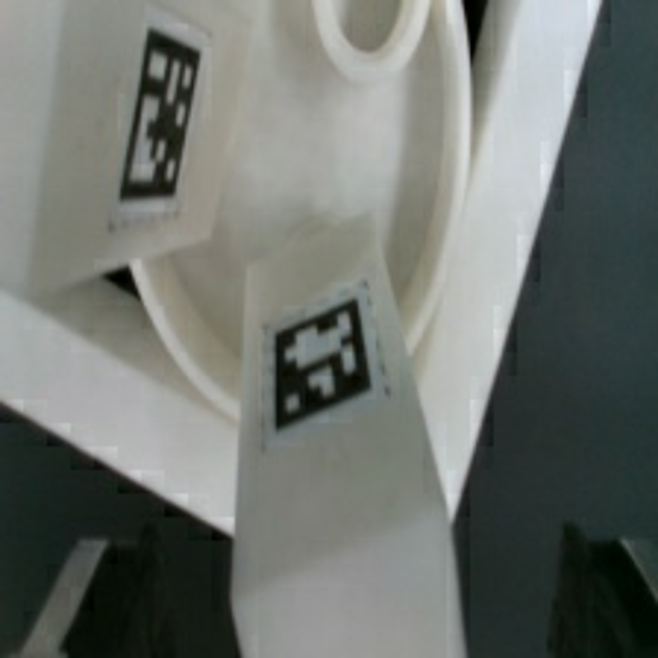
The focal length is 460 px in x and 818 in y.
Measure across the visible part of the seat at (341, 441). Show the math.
Physical size ≈ 3.5 cm
Edge pixels: (240, 450), (427, 434)
Apparent size = sqrt((427 - 240)^2 + (450 - 434)^2) = 188 px
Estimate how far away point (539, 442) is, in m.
0.174
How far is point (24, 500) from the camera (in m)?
0.180
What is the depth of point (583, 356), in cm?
16.9
